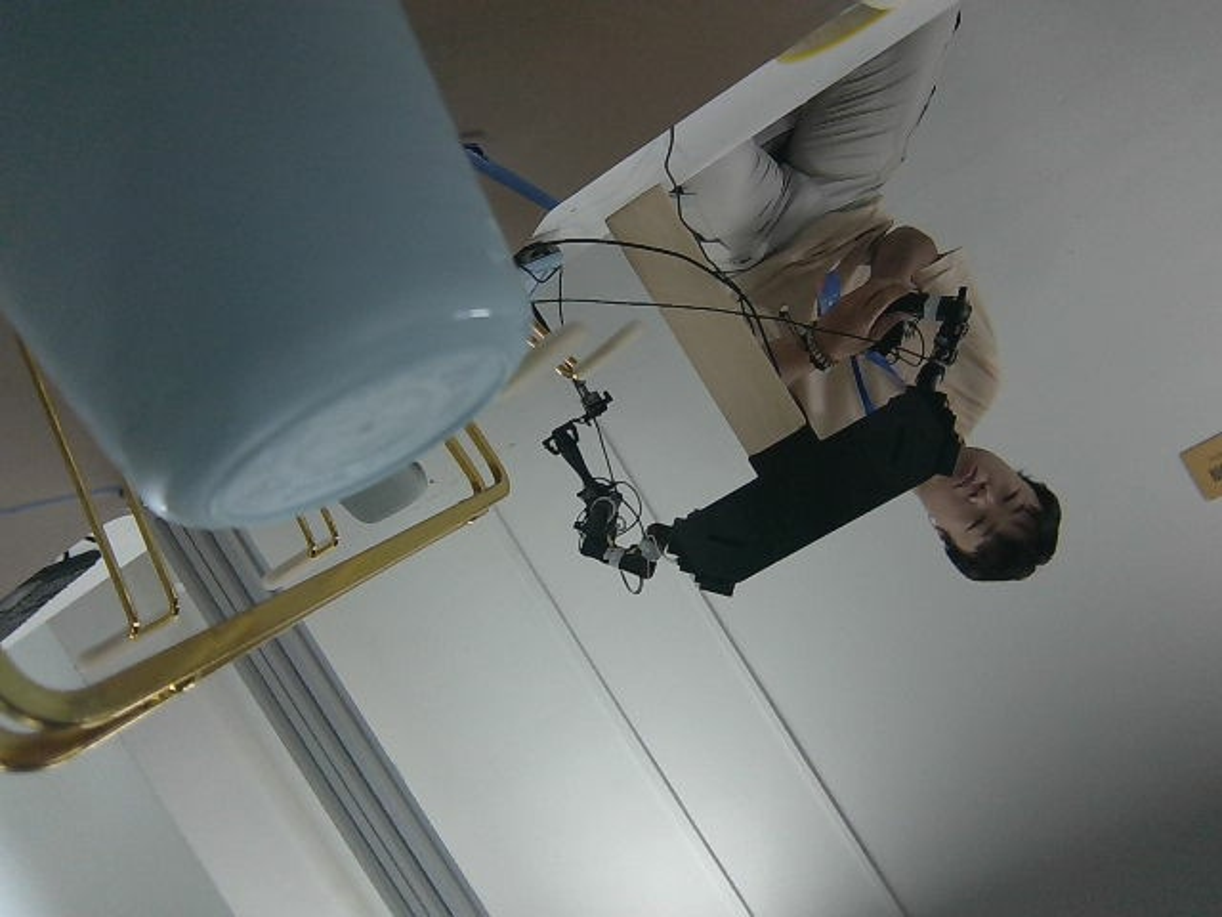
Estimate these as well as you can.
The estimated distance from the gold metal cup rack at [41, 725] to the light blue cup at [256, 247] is 7.7 centimetres.
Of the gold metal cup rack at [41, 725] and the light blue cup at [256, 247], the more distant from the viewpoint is the gold metal cup rack.
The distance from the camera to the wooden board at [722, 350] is 124.9 centimetres.
